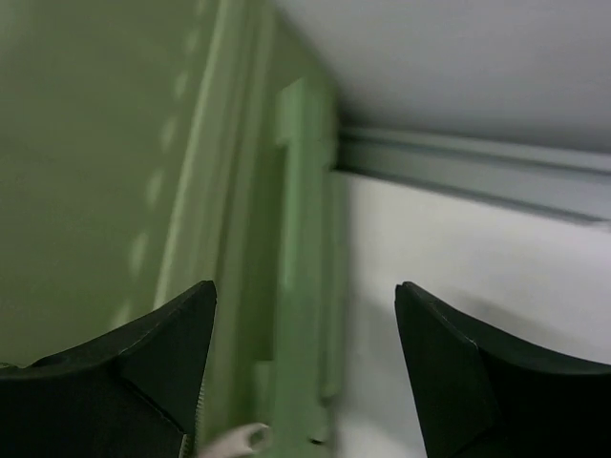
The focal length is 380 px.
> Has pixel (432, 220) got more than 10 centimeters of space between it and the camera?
yes
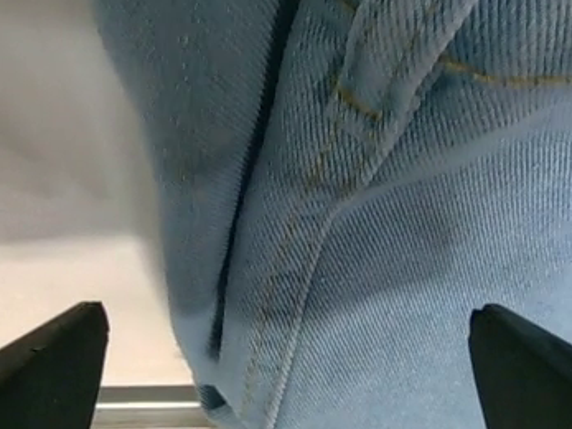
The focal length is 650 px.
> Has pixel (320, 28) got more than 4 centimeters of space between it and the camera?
yes
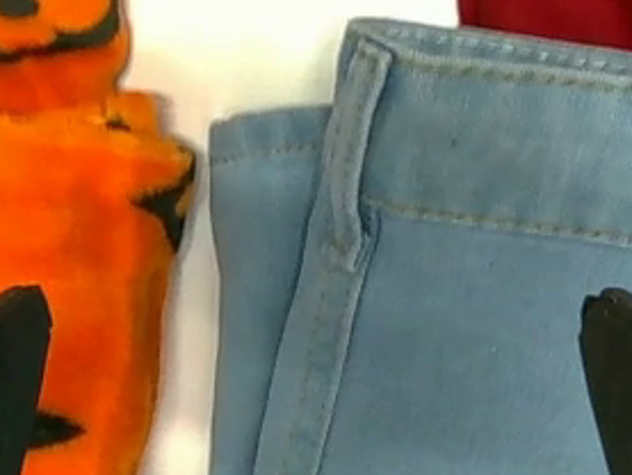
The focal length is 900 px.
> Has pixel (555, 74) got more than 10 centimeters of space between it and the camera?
yes
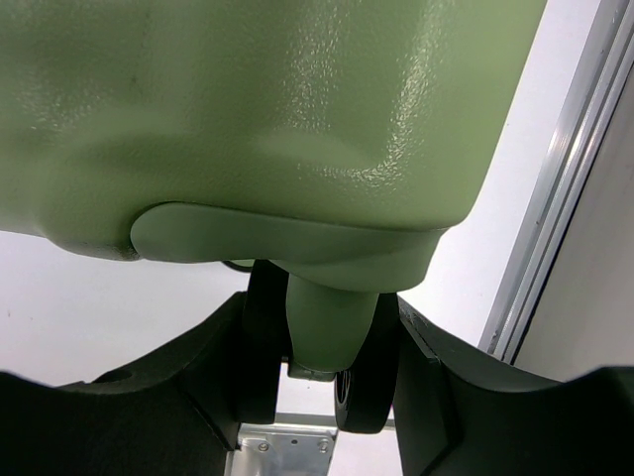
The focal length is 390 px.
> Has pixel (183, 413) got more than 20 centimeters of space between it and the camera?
no
